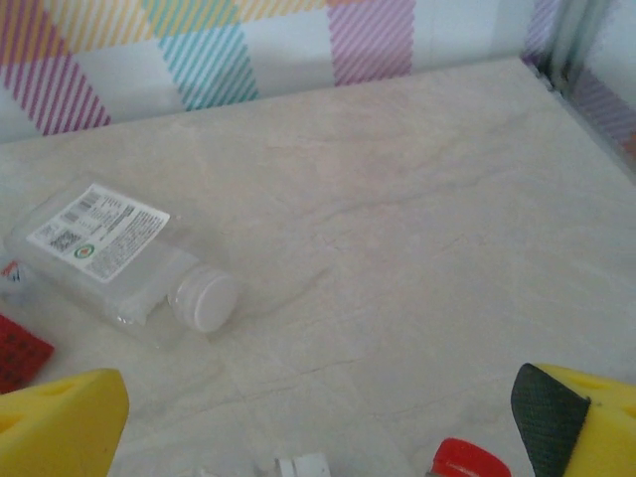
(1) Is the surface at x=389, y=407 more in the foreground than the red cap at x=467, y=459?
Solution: nope
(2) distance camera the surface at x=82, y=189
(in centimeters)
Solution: The depth is 29.0 cm.
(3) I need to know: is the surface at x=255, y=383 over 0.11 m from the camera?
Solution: yep
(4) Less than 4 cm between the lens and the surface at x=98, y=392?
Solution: nope
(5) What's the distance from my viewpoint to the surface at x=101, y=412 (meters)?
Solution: Estimated at 0.084 m.
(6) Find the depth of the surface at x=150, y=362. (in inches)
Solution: Around 10.0 in.
